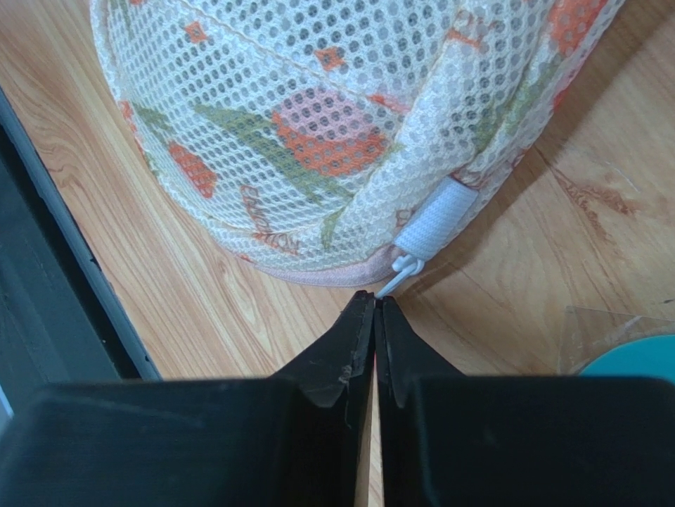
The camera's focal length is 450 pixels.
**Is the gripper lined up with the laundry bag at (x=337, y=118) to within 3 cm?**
No.

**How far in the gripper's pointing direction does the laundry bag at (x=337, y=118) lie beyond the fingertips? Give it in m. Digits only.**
0.005

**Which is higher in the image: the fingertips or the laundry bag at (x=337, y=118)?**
The laundry bag at (x=337, y=118).

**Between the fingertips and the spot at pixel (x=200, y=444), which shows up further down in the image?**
The spot at pixel (x=200, y=444).

